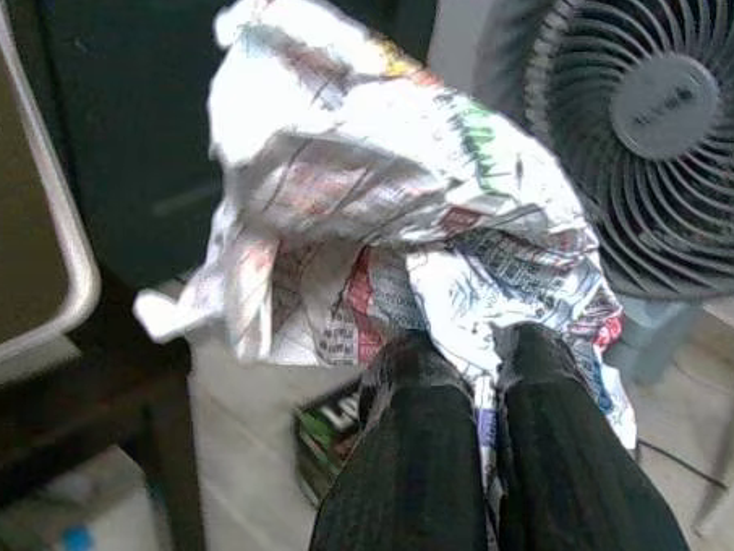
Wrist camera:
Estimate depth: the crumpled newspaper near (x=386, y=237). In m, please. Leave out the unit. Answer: 0.090
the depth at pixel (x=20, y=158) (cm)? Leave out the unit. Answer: 34.6
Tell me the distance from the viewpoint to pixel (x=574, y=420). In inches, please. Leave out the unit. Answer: 2.6
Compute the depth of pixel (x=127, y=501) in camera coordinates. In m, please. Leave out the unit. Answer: 0.882
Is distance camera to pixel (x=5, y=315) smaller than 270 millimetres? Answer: no
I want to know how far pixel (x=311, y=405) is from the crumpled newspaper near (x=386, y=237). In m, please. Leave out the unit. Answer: 0.774
